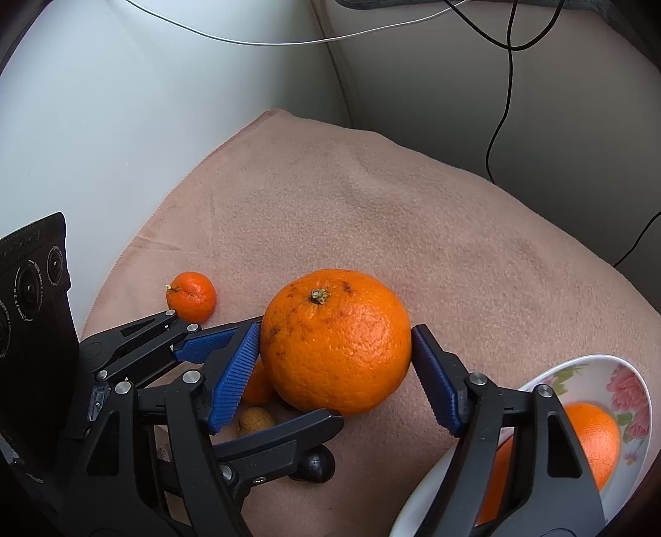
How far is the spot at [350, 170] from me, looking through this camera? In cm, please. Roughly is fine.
I'd say 20 centimeters.
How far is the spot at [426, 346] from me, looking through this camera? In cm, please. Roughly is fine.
I'd say 9 centimeters.
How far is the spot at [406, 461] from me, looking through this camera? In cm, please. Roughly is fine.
I'd say 10 centimeters.
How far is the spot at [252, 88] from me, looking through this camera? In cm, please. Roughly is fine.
I'd say 26 centimeters.
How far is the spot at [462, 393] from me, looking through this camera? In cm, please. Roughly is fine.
I'd say 7 centimeters.
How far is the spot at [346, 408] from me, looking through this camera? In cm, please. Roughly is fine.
I'd say 9 centimeters.
